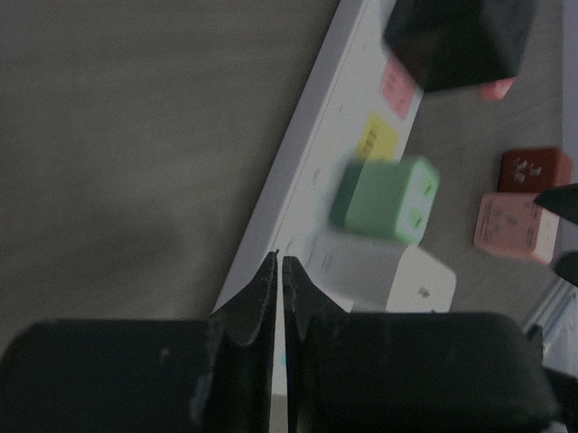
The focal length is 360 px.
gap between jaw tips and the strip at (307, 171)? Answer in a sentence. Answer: From the fingertips, the distance to the strip at (307, 171) comes to 0.058 m.
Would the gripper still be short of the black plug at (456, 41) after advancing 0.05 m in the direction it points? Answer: Yes
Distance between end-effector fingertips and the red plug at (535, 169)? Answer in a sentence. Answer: Right now, the red plug at (535, 169) is 0.360 m from the gripper tips.
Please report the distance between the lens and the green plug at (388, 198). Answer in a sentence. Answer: From the look of it, the green plug at (388, 198) is 0.175 m from the camera.
